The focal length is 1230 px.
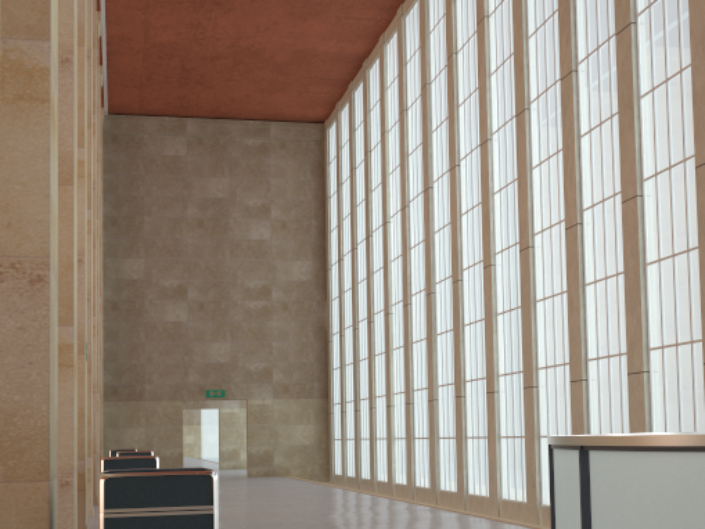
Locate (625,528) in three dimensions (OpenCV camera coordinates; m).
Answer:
(2.12, 2.05, 9.32)

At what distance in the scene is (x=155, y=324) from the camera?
193ft

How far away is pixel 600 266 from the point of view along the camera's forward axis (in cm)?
2625

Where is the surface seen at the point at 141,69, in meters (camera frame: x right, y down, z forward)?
(-8.75, -8.10, 52.67)

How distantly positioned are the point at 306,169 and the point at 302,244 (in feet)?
12.3

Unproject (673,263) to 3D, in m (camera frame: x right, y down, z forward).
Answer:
(6.02, -0.02, 22.64)

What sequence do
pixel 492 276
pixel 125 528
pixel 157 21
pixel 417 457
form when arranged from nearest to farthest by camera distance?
pixel 125 528 → pixel 492 276 → pixel 417 457 → pixel 157 21

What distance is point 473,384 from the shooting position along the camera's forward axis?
117ft

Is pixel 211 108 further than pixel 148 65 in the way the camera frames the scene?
Yes

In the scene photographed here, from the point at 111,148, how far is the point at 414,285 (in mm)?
22232

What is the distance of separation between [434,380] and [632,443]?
30673mm

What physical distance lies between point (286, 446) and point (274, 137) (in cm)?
1506

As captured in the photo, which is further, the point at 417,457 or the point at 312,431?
the point at 312,431

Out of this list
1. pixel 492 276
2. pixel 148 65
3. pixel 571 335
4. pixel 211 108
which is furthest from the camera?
pixel 211 108

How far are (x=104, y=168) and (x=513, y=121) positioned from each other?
31292 mm

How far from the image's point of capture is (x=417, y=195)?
42624 mm

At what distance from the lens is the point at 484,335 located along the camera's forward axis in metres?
34.7

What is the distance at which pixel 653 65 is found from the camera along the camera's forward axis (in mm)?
23783

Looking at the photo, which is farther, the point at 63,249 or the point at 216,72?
the point at 216,72

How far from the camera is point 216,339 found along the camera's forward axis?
59.1 meters

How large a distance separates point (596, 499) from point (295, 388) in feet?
164

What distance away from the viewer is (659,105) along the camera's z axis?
23463 mm

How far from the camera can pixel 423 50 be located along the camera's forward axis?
41.6 meters
